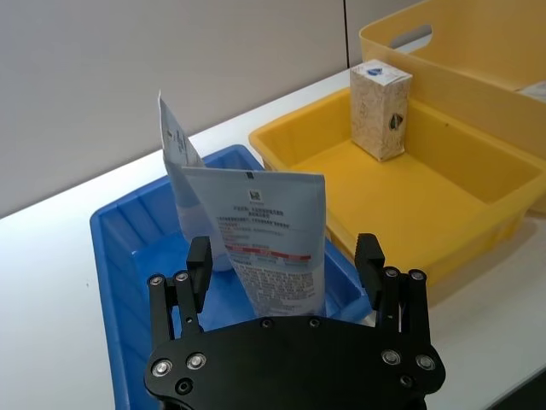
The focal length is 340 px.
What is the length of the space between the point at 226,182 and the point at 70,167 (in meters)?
0.416

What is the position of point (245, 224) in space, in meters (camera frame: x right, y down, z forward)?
(-0.015, 0.010, 0.185)

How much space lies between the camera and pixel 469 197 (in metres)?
0.350

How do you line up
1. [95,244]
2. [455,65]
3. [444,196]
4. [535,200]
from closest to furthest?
[535,200], [95,244], [444,196], [455,65]

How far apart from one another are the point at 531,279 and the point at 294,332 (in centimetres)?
28.5

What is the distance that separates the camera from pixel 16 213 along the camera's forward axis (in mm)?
466

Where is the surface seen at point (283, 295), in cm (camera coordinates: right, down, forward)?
(0.7, 5.6, 21.3)

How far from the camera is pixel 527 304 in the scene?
27.8 cm

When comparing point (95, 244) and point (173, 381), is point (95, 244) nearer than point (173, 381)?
No

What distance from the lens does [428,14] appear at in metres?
0.428

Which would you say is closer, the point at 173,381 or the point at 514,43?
the point at 173,381

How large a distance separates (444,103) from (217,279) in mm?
284

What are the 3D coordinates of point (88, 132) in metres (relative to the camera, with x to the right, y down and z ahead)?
(-0.261, -0.104, 0.472)

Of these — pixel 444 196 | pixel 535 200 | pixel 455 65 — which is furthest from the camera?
pixel 455 65

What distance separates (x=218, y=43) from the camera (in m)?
0.498

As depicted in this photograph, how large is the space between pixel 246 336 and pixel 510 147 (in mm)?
296

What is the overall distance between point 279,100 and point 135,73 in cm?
23.8

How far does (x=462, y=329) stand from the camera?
0.883 feet

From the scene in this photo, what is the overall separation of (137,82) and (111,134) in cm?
8.6

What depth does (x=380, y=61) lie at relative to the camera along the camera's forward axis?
14.42 inches

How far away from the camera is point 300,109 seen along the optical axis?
40.2 centimetres

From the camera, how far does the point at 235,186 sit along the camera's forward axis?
172mm

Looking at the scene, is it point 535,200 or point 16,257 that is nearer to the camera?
point 535,200
